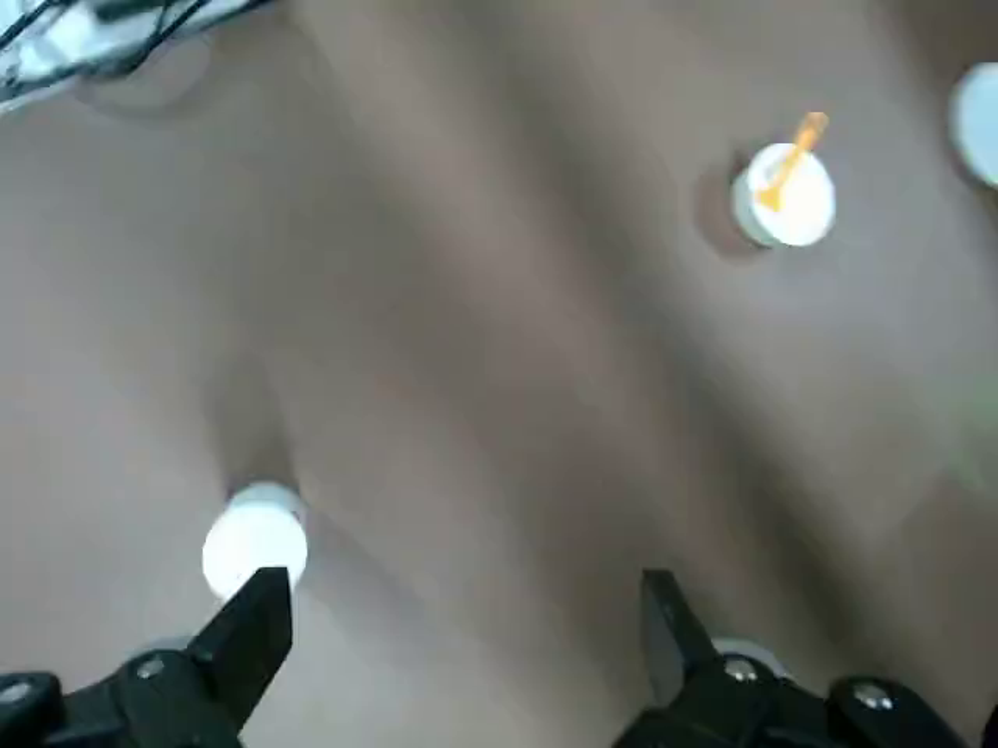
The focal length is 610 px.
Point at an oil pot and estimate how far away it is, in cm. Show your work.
Position in the image: (254, 536)
Endpoints: (202, 545), (306, 535)
Apparent span = sqrt((306 - 202)**2 + (545 - 535)**2) = 104 px
True span ~ 6.3 cm
Distance from the camera = focal length * true span / apparent span = 610 * 6.3 / 104 = 37.0 cm
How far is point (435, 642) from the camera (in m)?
0.564
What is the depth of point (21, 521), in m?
0.465
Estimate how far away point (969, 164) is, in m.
0.888
